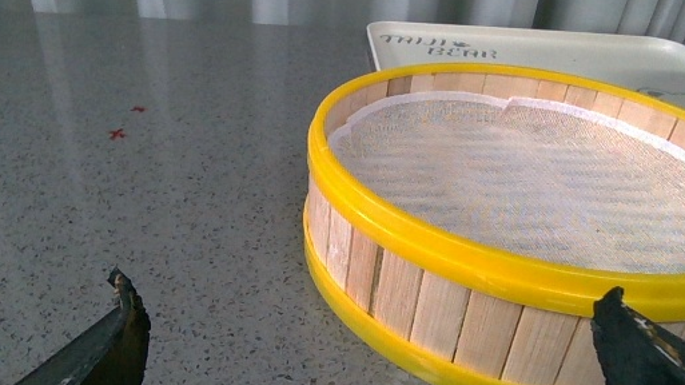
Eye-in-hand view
**The steamer basket near [426, 302] sideways from the fingers: how far?
Options: right by 31mm | left by 31mm**
right by 31mm

